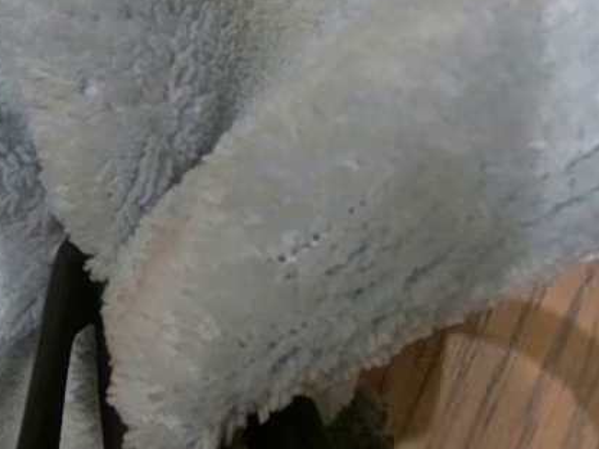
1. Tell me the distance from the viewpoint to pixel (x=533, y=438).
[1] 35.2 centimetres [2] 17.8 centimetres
[2]
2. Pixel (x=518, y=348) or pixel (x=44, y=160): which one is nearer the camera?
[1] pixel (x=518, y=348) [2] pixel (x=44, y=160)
[2]
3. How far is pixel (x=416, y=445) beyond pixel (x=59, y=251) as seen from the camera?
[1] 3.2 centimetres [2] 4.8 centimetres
[2]
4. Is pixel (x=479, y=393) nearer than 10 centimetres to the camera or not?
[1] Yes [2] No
[2]
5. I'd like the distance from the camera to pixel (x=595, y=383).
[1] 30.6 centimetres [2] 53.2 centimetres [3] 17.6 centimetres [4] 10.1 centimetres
[3]
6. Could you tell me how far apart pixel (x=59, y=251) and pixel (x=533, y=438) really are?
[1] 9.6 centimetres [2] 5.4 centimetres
[1]
